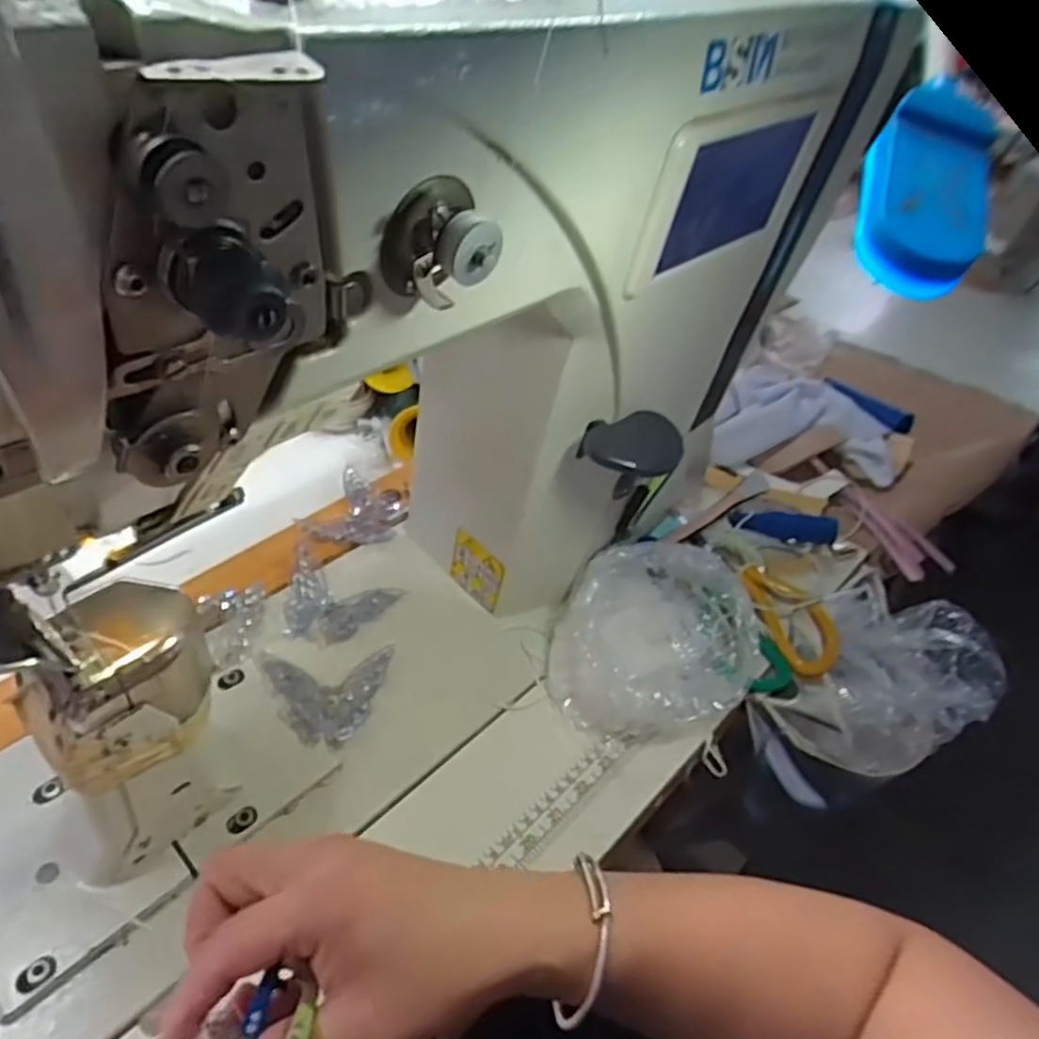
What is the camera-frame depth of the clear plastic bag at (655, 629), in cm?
52.1
